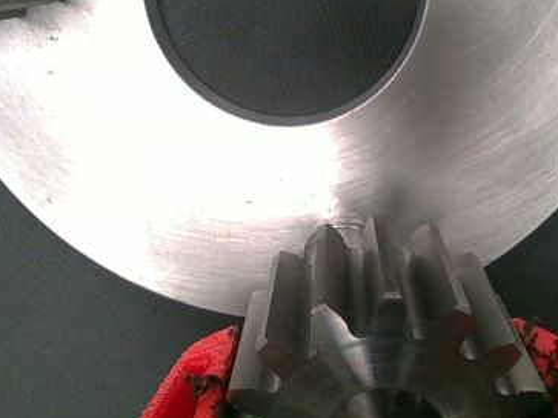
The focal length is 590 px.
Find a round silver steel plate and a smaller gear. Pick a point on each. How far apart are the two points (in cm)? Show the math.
Round silver steel plate: pixel (182, 192), depth ≈ 11.8 cm
Smaller gear: pixel (386, 384), depth ≈ 7.4 cm
Offset in the image plane ≈ 4.3 cm
Depth offset = 11.8 − 7.4 = 4.4 cm
Total distance = √(offset in the image plane² + depth offset²) = √(4.3² + 4.4²) = 6.2 cm
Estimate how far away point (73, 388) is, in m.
0.14
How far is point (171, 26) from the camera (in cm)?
11.1
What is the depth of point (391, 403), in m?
0.08
